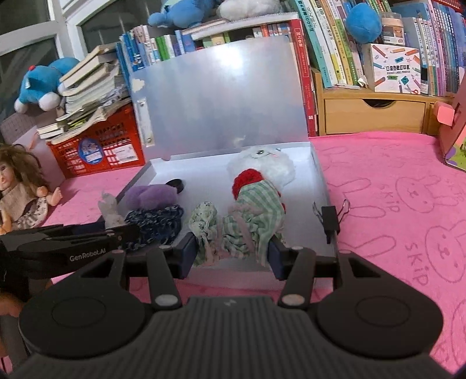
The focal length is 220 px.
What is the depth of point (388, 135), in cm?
33.0
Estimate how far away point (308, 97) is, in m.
0.347
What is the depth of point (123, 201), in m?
0.316
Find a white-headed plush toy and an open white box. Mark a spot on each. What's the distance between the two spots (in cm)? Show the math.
White-headed plush toy: pixel (262, 166), depth ≈ 28.3 cm
Open white box: pixel (320, 181), depth ≈ 24.0 cm
Gap across the image ≈ 6.7 cm
Depth gap = 28.3 - 24.0 = 4.3 cm
Total distance = sqrt(gap across the image^2 + depth gap^2) = sqrt(6.7^2 + 4.3^2) = 8.0 cm
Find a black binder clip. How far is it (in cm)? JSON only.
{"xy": [331, 219], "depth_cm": 18.4}
